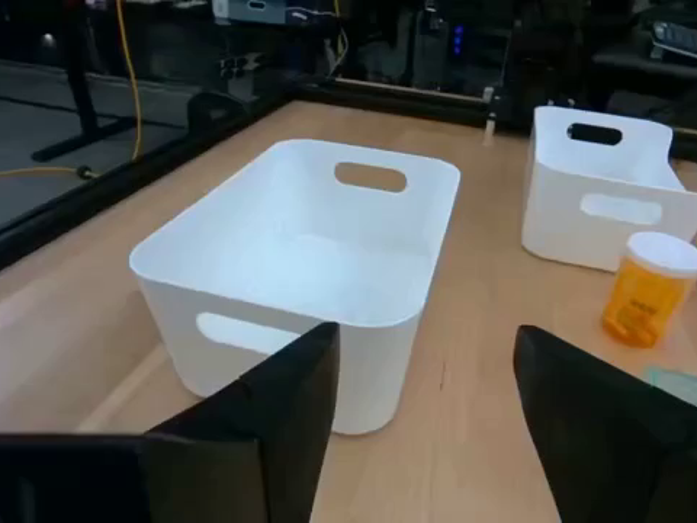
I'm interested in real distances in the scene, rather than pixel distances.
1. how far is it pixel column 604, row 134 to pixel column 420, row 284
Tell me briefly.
About 321 mm, straight-line.
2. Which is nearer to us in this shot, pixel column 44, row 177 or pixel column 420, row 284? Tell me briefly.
I'd say pixel column 420, row 284.
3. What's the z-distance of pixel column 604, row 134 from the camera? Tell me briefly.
504 mm.
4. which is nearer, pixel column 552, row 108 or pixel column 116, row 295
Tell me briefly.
Looks like pixel column 116, row 295.
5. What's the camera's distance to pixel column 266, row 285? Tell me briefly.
The camera is 341 mm from pixel column 266, row 285.
